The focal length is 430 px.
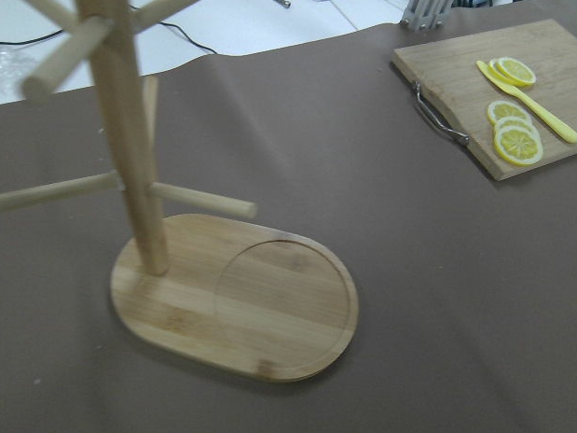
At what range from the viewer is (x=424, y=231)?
455 millimetres

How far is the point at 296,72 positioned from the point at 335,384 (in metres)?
0.401

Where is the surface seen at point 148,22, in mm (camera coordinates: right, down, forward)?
(-73, -101, 227)

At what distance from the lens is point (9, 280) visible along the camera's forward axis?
1.217 feet

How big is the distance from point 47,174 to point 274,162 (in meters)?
0.235

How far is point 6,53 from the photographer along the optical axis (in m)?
0.713

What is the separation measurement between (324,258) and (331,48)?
0.348m

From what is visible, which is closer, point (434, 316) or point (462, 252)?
point (434, 316)

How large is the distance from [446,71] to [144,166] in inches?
18.65

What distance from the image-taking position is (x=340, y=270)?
1.328ft

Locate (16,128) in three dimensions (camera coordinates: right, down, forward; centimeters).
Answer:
(-29.6, -9.6, 47.0)

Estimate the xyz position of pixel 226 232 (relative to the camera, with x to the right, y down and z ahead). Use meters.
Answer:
(-0.059, 0.016, 0.416)

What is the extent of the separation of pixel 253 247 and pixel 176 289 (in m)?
0.080

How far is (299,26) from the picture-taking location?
825 mm

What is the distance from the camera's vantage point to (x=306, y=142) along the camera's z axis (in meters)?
0.509

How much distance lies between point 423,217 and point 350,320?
0.506 ft

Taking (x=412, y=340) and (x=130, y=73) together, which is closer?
(x=130, y=73)

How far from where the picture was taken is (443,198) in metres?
0.485

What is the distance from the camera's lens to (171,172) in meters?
0.460

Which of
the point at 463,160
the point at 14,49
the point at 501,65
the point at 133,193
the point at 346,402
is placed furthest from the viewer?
the point at 14,49

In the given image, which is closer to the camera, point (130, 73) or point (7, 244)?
point (130, 73)

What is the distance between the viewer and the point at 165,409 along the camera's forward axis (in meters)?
0.327

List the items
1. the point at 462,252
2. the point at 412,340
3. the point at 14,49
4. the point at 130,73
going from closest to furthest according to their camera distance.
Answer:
1. the point at 130,73
2. the point at 412,340
3. the point at 462,252
4. the point at 14,49
